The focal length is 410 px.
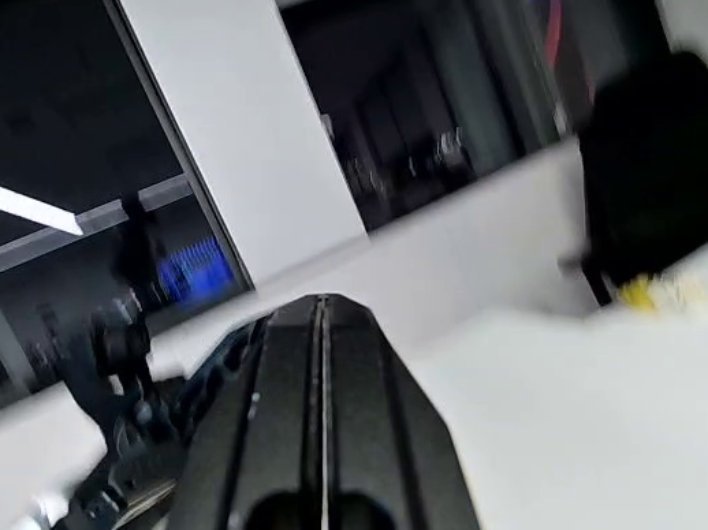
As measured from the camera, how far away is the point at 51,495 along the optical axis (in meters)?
0.195

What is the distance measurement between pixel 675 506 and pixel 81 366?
455 mm

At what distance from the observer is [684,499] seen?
0.351 meters

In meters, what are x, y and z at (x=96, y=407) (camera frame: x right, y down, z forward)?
(-0.123, 0.068, 0.190)

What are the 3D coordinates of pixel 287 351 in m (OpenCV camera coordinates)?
(-0.012, 0.015, 0.071)

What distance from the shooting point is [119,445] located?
0.605 ft

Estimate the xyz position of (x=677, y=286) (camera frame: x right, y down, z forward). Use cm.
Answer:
(47.3, 3.2, 63.1)

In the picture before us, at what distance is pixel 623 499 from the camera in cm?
37.4

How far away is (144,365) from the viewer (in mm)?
206

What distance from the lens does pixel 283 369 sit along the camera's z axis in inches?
2.67

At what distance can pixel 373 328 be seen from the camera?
0.079 meters

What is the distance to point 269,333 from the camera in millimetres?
75

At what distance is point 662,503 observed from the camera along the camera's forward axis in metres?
0.356

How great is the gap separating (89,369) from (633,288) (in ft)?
2.473

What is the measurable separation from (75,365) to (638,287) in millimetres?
756
